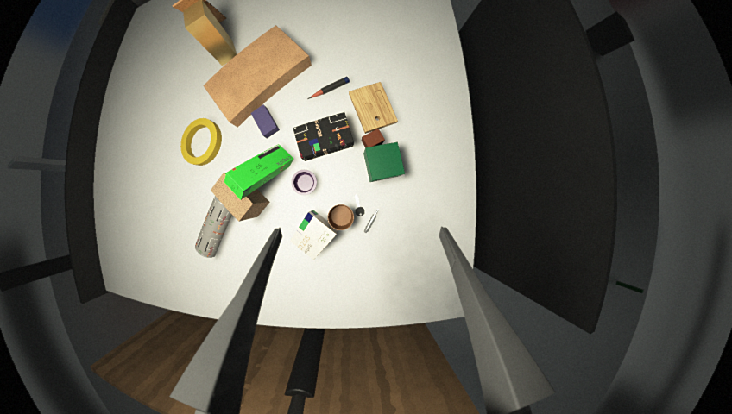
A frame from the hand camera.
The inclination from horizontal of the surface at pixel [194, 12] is 0°.
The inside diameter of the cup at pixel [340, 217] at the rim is 5 cm.
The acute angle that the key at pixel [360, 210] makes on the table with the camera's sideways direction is 78°.
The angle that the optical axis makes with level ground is 85°.
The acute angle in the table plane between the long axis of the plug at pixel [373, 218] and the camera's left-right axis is 61°.
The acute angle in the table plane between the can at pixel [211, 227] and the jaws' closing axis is 60°.
